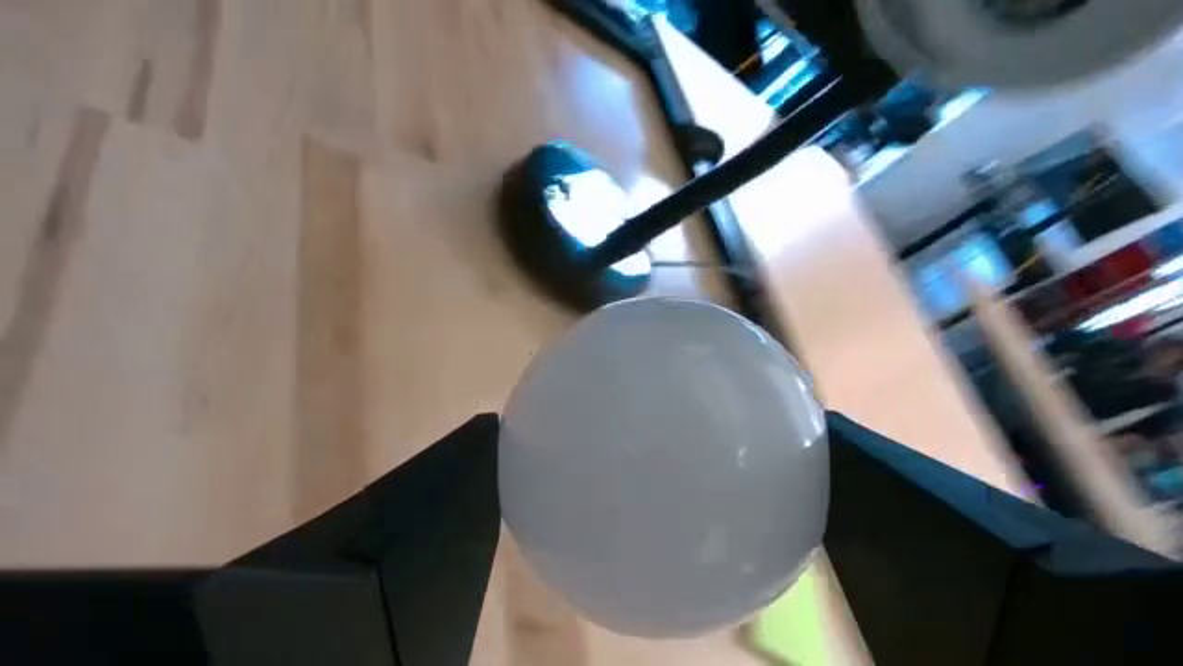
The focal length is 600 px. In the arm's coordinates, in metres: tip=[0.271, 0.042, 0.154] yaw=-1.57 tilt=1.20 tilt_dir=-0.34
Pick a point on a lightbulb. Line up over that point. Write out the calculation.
Lightbulb: at (660, 461)
Going straight down, the gripper lands at: (660, 438)
Offset right in the image ≈ -0.009 m
Offset up in the image ≈ -0.012 m
Image right, in the arm's axes = (cos(yaw), sin(yaw)) = (cos(-1.57), sin(-1.57)) = (0.001, -1.000)
Image up, in the arm's axes = (-sin(yaw), cos(yaw)) = (1.000, 0.001)
Move = offset right × image right + offset up × image up = -0.009 × (0.001, -1.000) + (-0.012) × (1.000, 0.001) = (-0.012, 0.009) m
New position = tip + move = (0.271, 0.042) + (-0.012, 0.009) = (0.259, 0.051) m
Distance to move = √((-0.012)² + 0.009²) = 0.015 m
Lined up to begin with (within 0.02 m)? 0.015 < 0.02, so yes
